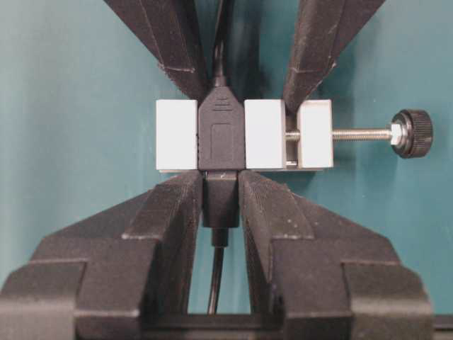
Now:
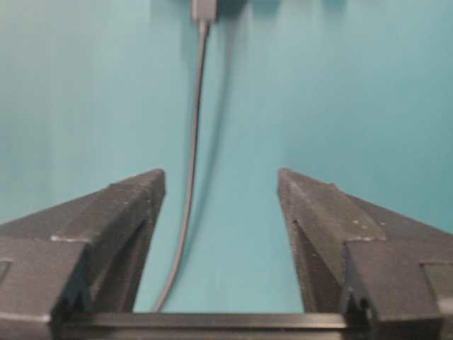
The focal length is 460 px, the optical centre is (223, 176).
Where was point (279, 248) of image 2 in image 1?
out of view
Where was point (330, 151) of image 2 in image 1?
out of view
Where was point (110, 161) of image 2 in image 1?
out of view
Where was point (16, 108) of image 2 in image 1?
out of view
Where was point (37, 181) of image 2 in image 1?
out of view
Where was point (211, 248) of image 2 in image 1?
out of view
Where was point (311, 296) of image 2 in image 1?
on the gripper
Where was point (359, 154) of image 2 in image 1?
out of view
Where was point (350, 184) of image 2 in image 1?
out of view
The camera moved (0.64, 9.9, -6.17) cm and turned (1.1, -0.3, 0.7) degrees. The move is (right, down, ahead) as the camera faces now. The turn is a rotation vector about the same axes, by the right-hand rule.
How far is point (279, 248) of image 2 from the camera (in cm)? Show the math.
In image 1: out of view, so can't triangulate
Depth ~ 22.4 cm
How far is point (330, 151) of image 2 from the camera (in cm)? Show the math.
In image 1: out of view, so can't triangulate
Depth ~ 22.7 cm
